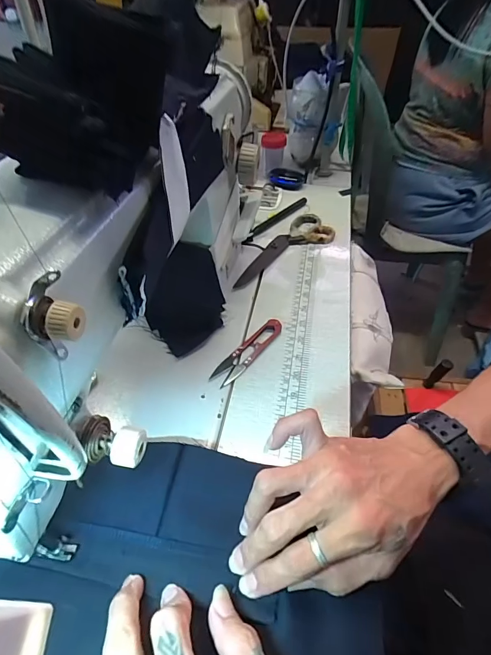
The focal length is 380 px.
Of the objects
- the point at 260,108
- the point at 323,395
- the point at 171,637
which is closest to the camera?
the point at 171,637

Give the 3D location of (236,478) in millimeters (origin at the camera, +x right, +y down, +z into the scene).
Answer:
(-7, 121, 299)

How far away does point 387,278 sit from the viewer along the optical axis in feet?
5.641

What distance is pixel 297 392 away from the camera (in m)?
0.363

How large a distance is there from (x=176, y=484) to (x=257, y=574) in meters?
0.088

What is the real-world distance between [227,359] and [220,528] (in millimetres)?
163

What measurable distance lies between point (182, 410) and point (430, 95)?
104.1 centimetres

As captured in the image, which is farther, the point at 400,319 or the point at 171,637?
the point at 400,319

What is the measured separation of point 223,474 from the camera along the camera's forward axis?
29.9 cm

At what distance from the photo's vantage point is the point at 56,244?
16.8 cm

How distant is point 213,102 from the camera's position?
355 millimetres

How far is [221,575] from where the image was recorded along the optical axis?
0.834ft

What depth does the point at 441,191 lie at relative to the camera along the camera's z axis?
1024 millimetres

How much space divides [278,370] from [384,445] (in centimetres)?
13.1

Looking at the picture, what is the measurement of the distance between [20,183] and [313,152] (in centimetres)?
59.7

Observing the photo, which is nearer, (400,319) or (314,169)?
(314,169)

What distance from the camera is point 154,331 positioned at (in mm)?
413

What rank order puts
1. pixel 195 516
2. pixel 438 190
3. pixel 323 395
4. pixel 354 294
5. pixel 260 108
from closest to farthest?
pixel 195 516 → pixel 323 395 → pixel 354 294 → pixel 260 108 → pixel 438 190

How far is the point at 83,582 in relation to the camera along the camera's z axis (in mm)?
250

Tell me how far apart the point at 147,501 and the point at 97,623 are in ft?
0.249

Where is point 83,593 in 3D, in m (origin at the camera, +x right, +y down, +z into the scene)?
(-0.108, 0.178, 0.247)

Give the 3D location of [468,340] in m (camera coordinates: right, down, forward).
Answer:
(0.878, 0.053, 1.462)

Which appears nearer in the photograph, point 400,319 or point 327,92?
point 327,92
